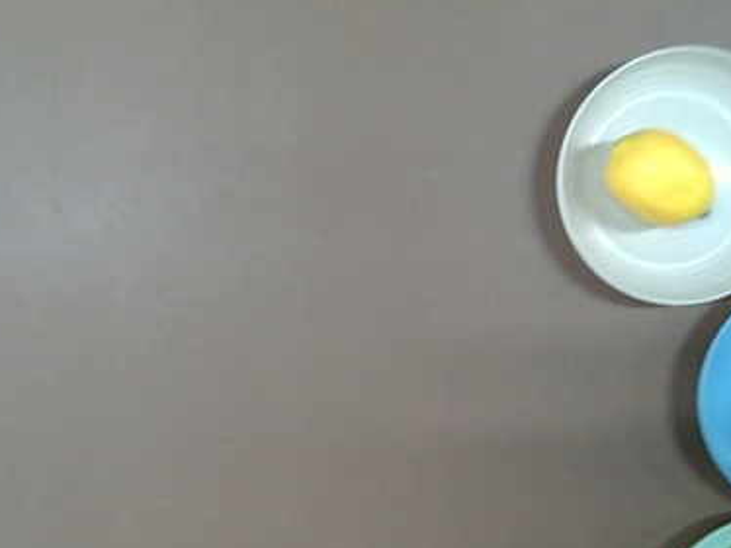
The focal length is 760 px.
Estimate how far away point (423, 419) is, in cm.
62.6
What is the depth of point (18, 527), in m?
0.634
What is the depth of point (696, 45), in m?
0.599
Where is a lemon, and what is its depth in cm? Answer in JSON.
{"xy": [657, 177], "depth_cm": 54.6}
